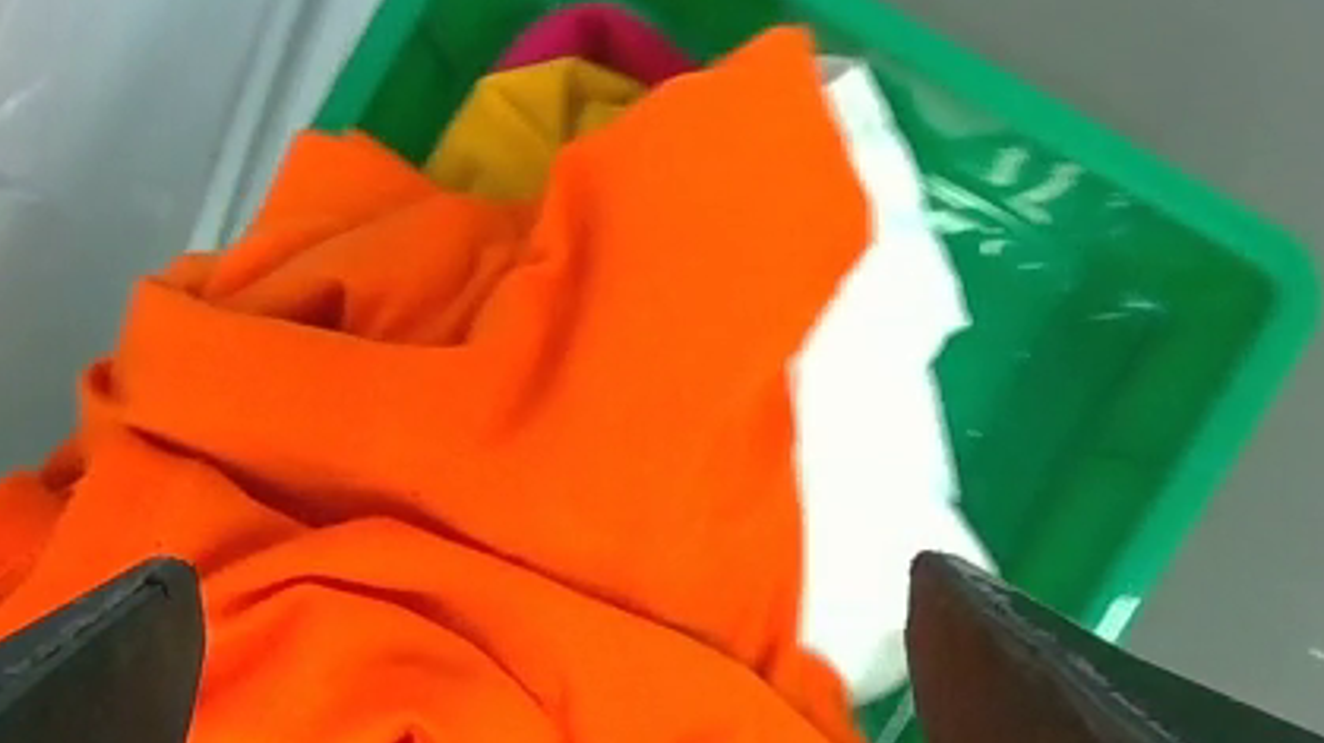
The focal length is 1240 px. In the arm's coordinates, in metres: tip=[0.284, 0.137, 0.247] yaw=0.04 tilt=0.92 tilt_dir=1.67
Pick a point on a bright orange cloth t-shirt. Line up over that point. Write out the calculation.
Bright orange cloth t-shirt: pixel (456, 444)
Where the gripper would land: (598, 542)
Error right in the image ~ -0.026 m
Error up in the image ~ 0.020 m
Image right, in the arm's axes = (cos(yaw), sin(yaw)) = (cos(0.04), sin(0.04)) = (0.999, 0.040)
Image up, in the arm's axes = (-sin(yaw), cos(yaw)) = (-0.040, 0.999)
Move = error right * image right + error up * image up = -0.026 * (0.999, 0.040) + 0.020 * (-0.040, 0.999) = (-0.027, 0.019) m
Goal = tip + move = (0.284, 0.137) + (-0.027, 0.019) = (0.257, 0.156) m
Distance to move = sqrt((-0.027)**2 + 0.019**2) = 0.033 m
Already lined up (within 0.02 m)? 0.033 >= 0.02, so no
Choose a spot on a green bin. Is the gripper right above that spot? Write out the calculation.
Green bin: pixel (1145, 314)
Where the gripper would land: (598, 542)
Error right in the image ~ 0.152 m
Error up in the image ~ 0.061 m
Image right, in the arm's axes = (cos(yaw), sin(yaw)) = (cos(0.04), sin(0.04)) = (0.999, 0.040)
Image up, in the arm's axes = (-sin(yaw), cos(yaw)) = (-0.040, 0.999)
Move = error right * image right + error up * image up = 0.152 * (0.999, 0.040) + 0.061 * (-0.040, 0.999) = (0.149, 0.067) m
Goal = tip + move = (0.284, 0.137) + (0.149, 0.067) = (0.433, 0.204) m
Distance to move = sqrt(0.149**2 + 0.067**2) = 0.163 m
Lined up (within 0.02 m)? 0.163 >= 0.02, so no
